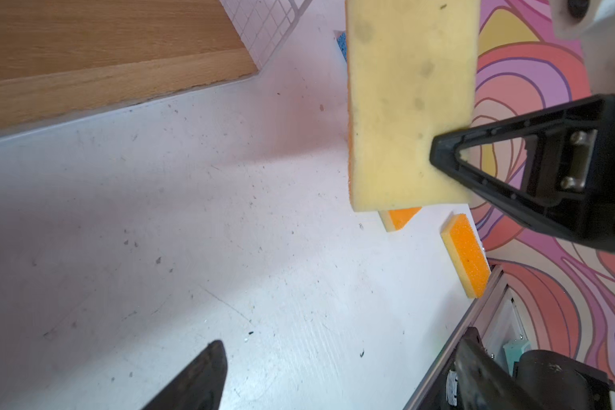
For the next grasp on the orange sponge at (459,235), shift left or shift right?
Right, no doubt.

From the fingertips, how far forward (along the gripper axis) is the orange sponge at (459,235)?
That'd be 12.0 inches.

